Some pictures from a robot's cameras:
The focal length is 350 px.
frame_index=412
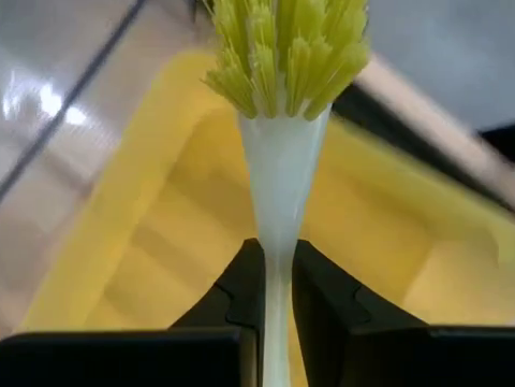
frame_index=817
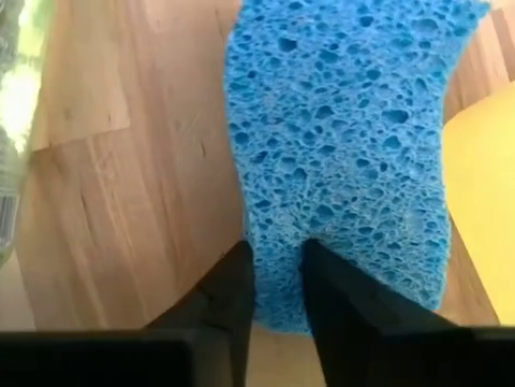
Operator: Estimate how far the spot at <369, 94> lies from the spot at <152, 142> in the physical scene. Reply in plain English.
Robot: roughly 6.0cm
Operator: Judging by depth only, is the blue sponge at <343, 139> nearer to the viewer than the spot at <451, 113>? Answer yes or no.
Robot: yes
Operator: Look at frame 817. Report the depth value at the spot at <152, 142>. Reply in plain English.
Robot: It's 9.8cm away.
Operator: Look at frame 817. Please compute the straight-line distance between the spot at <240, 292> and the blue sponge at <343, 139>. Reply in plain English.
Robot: The distance is about 4.6cm.
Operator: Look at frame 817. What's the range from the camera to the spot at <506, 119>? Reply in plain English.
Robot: The depth is 10.9cm.
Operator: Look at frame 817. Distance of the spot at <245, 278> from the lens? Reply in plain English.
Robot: 8.1cm from the camera.
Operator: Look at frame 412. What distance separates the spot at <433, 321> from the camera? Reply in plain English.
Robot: Estimated at 21.3cm.
